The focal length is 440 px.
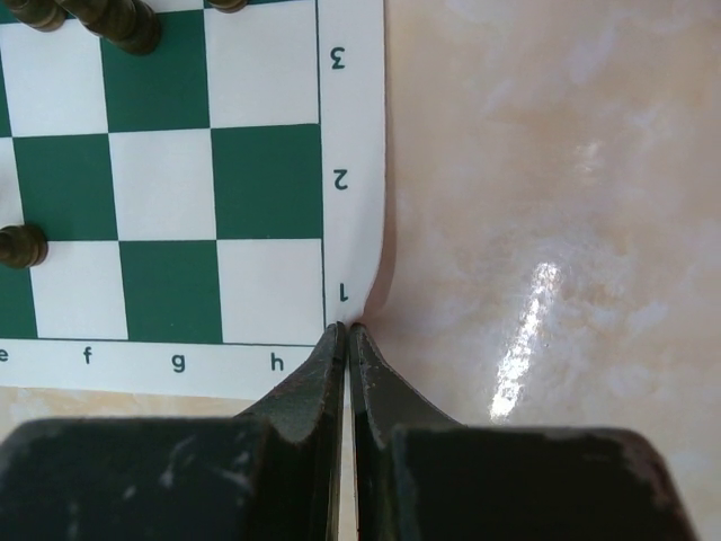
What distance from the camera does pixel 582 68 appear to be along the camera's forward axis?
130 millimetres

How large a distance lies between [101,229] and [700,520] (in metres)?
0.229

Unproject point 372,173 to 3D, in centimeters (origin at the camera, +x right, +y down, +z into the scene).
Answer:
(0.4, -3.2, 14.2)

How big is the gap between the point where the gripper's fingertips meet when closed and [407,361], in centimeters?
2.2

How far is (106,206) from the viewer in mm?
154

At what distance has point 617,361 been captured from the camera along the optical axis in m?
0.142

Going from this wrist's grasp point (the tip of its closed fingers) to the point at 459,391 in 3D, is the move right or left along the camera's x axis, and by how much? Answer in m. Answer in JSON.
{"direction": "right", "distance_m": 0.037}

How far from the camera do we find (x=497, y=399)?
148 mm

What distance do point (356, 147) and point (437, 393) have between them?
8.6 cm

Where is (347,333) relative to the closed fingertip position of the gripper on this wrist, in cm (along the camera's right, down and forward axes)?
(0.0, -0.2, -1.2)

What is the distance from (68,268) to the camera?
0.159 metres

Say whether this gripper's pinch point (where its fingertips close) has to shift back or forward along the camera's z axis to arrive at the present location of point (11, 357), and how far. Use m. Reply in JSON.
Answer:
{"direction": "forward", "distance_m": 0.020}

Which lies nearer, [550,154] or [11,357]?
[550,154]

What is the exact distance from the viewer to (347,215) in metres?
0.145

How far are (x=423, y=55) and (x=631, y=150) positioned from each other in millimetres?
69

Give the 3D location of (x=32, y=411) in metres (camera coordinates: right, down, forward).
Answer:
(-0.129, 0.054, 0.172)

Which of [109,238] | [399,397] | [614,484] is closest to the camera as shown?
[614,484]

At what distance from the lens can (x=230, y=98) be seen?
143mm

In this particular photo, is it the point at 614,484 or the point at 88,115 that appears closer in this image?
the point at 614,484

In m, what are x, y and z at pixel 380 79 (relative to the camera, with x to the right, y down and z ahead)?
(0.006, -0.061, 0.137)

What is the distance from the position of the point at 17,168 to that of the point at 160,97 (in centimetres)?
6.1

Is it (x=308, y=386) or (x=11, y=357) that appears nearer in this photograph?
(x=308, y=386)

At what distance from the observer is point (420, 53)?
135 millimetres

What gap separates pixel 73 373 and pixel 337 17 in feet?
0.520

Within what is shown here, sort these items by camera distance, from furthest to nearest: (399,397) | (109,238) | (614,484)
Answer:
1. (109,238)
2. (399,397)
3. (614,484)

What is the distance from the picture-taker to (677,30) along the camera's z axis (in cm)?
12.6
